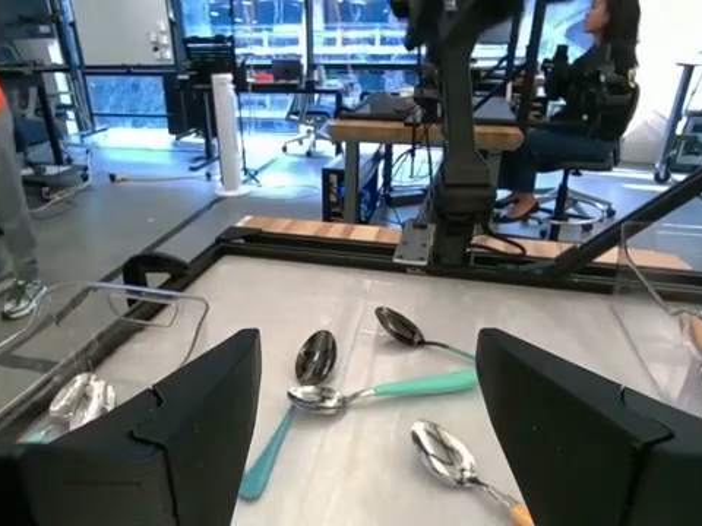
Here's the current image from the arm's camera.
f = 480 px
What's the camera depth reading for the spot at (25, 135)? The scene depth at the spot at (25, 135) is 4.00 meters.
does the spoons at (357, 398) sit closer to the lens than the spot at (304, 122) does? Yes
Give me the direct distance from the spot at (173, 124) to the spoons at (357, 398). The Euclidean distance from the spot at (173, 124) to the spoons at (357, 398) measures 5.02 meters.
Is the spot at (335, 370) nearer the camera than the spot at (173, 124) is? Yes
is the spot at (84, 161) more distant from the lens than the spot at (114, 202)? Yes
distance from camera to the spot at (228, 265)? Along the camera's viewing axis, the spot at (228, 265) is 0.73 meters out.
